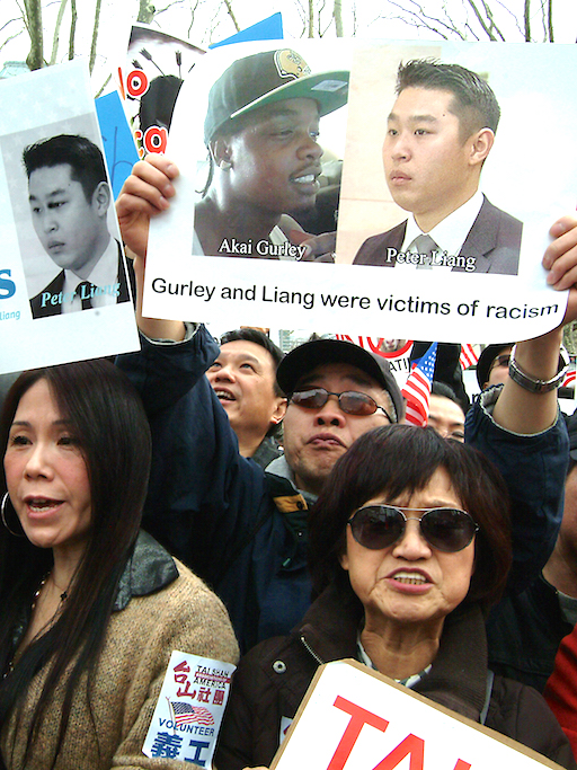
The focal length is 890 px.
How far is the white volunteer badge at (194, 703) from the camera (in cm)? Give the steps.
Edges: (202, 656), (176, 760)
Real size ≈ 23.9 cm
Apparent size = √((202 - 176)² + (760 - 656)²) = 107 px
Distance from the camera = focal length · real size / apparent size = 890 · 23.9 / 107 = 198.8 cm
